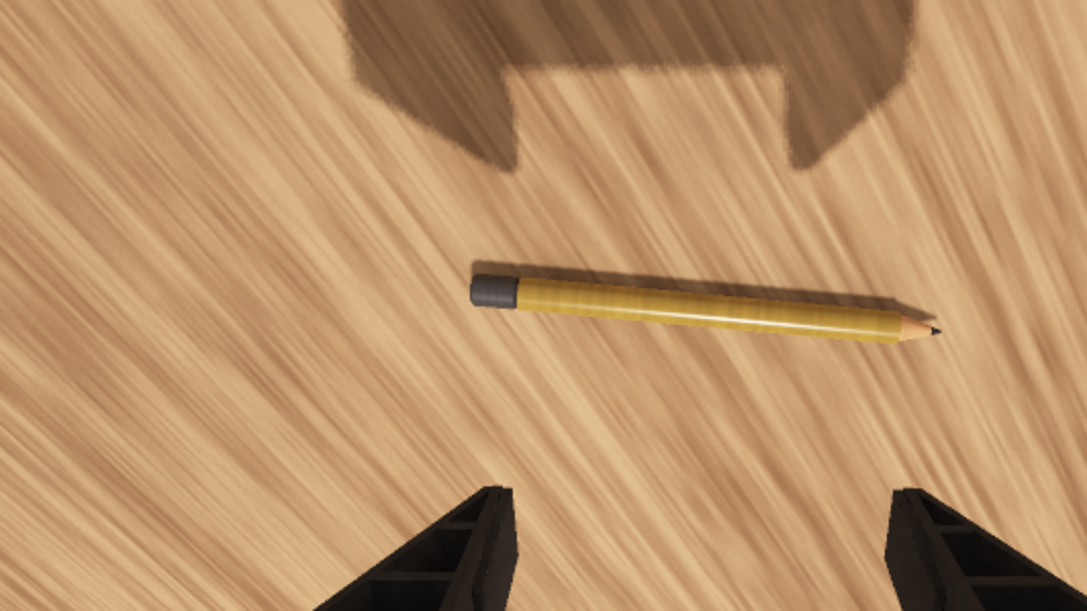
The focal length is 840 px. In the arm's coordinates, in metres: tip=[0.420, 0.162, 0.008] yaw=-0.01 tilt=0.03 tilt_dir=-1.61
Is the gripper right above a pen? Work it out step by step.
Pen: at (695, 309)
Where the gripper would land: (690, 316)
Offset right in the image: about 0.001 m
Offset up in the image: about 0.002 m
Image right, in the arm's axes = (cos(yaw), sin(yaw)) = (cos(-0.01), sin(-0.01)) = (1.000, -0.010)
Image up, in the arm's axes = (-sin(yaw), cos(yaw)) = (0.010, 1.000)
Move = offset right * image right + offset up * image up = 0.001 * (1.000, -0.010) + 0.002 * (0.010, 1.000) = (0.001, 0.002) m
Goal = tip + move = (0.420, 0.162) + (0.001, 0.002) = (0.421, 0.164) m
Length of the move = sqrt(0.001^2 + 0.002^2) = 0.002 m
Lined up (within 0.02 m)? 0.002 < 0.02, so yes
